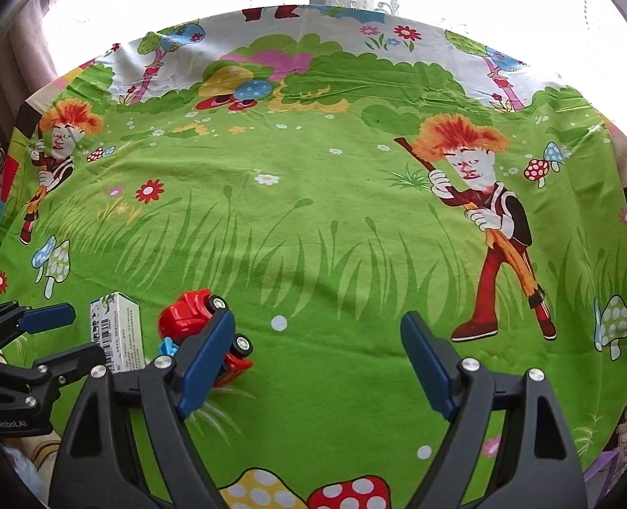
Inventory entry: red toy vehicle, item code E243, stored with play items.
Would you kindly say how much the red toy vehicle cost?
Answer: The photo can't tell me its price.
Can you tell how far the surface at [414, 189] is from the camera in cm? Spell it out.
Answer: Twenty-one centimetres.
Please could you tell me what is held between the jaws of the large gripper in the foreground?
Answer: Nothing, its jaws are open and empty.
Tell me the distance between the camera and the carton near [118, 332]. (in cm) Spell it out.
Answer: Twelve centimetres.
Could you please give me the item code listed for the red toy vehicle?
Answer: The item code listed for the red toy vehicle is E243.
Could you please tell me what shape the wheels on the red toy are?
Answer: They are round.
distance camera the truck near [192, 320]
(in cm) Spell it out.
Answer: Eleven centimetres.
